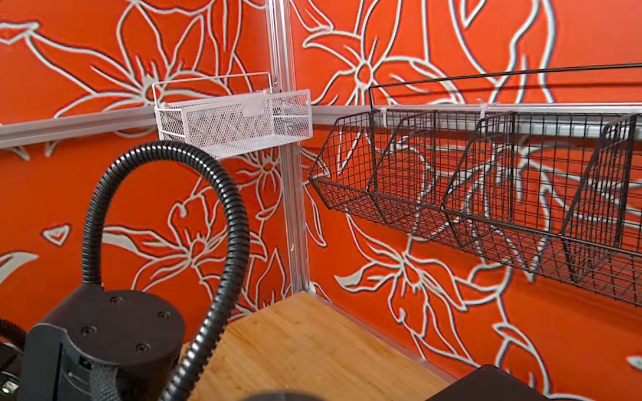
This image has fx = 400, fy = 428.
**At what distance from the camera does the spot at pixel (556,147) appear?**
Approximately 19.4 in.

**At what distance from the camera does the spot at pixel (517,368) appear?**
Approximately 23.6 in.

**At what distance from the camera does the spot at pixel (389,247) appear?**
Approximately 29.4 in.

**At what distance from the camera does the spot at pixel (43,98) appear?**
Approximately 23.4 in.

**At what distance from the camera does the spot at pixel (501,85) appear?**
Approximately 20.6 in.

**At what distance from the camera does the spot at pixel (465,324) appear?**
Approximately 25.6 in.

